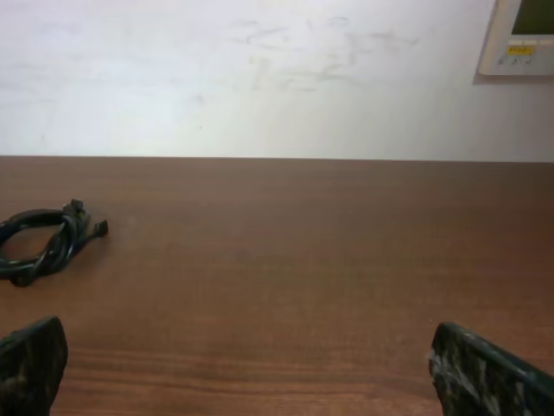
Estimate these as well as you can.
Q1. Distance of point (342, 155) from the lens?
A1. 63.1 centimetres

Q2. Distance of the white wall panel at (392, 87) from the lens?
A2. 57.8 centimetres

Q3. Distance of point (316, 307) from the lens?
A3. 34.2 centimetres

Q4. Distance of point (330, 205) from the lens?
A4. 50.6 centimetres

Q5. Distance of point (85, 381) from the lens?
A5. 26.4 centimetres

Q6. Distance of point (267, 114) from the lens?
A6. 59.2 centimetres

